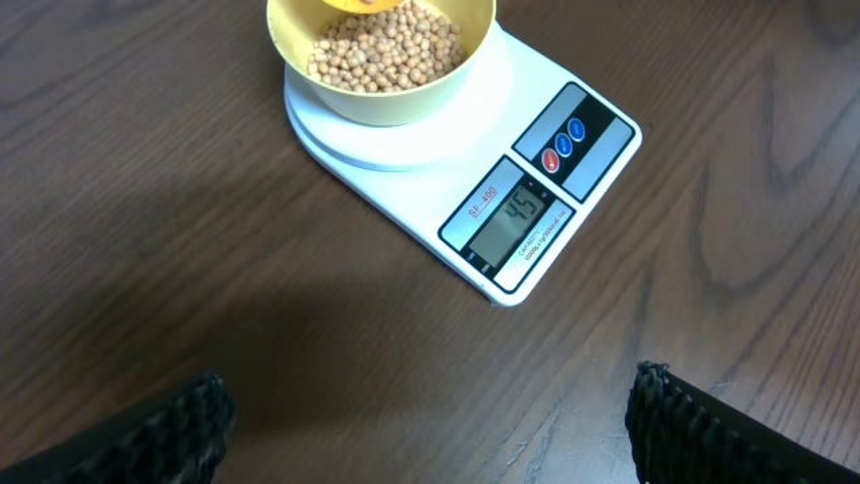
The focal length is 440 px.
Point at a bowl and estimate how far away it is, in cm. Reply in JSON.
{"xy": [368, 108], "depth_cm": 22.2}
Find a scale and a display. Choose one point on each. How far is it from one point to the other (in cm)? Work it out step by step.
Scale: pixel (491, 175), depth ≈ 26.0 cm
Display: pixel (520, 209), depth ≈ 25.6 cm
Difference in the image plane ≈ 2.6 cm
Depth difference = 26.0 - 25.6 = 0.4 cm
Straight-line distance = √(difference in the image plane² + depth difference²) = √(2.6² + 0.4²) = 2.6 cm
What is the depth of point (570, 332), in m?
0.25
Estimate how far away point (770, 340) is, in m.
0.25
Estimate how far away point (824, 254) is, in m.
0.27
